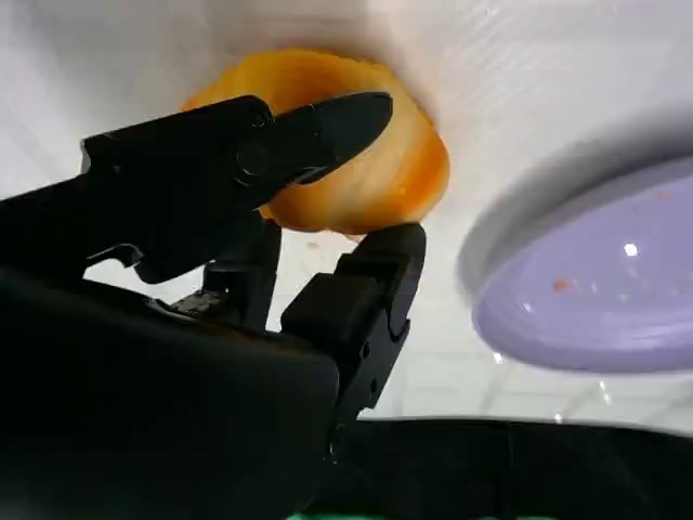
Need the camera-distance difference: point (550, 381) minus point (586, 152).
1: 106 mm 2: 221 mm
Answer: 2
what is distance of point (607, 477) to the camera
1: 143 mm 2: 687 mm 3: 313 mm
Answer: 2
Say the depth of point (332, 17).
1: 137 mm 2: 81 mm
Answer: 1
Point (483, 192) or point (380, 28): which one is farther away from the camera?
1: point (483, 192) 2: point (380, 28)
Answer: 1
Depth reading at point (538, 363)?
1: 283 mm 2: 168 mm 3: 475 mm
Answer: 1
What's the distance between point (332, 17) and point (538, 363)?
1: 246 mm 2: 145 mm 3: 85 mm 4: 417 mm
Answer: 1
